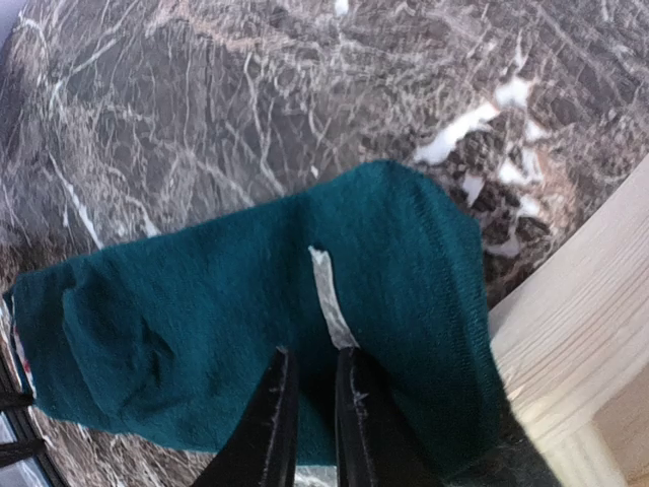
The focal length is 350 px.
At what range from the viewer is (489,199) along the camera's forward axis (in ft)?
0.261

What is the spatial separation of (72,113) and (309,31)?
13.9 cm

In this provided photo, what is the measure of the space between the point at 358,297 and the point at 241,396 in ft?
0.162

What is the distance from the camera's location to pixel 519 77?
75 mm

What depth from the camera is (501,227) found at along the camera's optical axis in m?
0.078

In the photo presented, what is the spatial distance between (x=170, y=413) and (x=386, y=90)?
12.6 centimetres

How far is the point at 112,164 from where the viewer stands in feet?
0.430

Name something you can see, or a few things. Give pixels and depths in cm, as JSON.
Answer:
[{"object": "sock", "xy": [203, 304], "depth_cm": 10.2}, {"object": "white label", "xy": [330, 300], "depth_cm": 8.8}]

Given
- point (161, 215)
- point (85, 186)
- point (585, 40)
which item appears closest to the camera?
point (585, 40)

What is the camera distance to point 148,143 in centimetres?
12.2

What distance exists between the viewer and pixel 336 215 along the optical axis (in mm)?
87

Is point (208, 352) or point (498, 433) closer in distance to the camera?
point (498, 433)

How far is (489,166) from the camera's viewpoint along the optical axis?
79 mm

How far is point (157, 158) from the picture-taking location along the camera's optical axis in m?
0.120

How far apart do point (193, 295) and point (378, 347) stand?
5.9 cm

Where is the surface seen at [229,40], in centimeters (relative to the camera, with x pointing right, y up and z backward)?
(-3.1, 7.4, -10.8)

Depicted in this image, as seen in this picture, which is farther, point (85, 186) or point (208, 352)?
point (85, 186)

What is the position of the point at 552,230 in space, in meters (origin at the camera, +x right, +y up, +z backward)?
(0.060, 0.003, -0.073)
